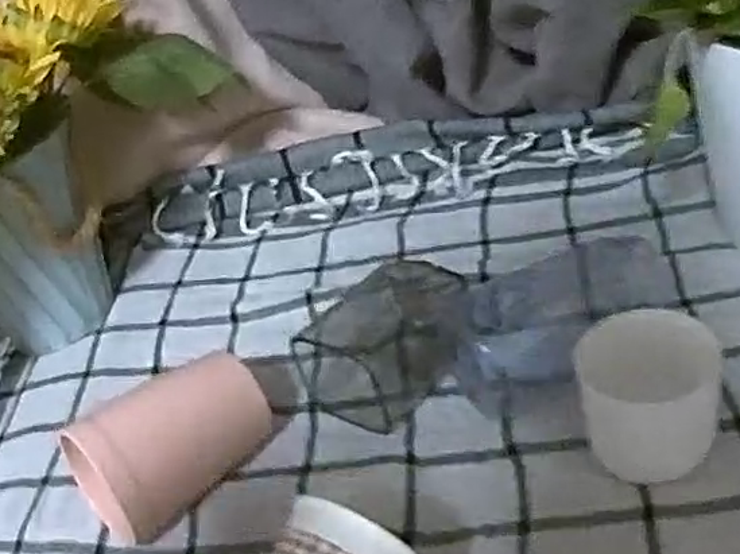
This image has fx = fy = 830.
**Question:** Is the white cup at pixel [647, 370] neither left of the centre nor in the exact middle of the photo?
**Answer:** Yes.

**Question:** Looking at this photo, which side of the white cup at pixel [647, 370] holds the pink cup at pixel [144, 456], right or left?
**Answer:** Left.

